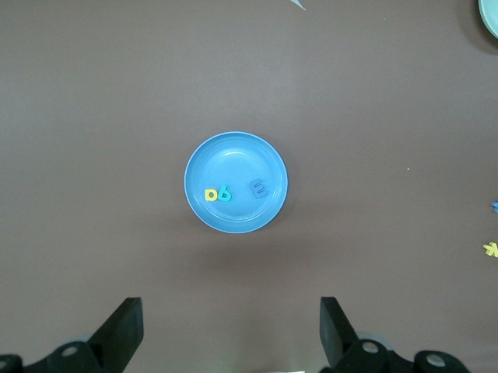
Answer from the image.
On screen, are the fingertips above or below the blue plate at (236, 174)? below
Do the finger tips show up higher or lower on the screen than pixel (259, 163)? lower
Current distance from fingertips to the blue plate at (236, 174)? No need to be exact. 439 millimetres
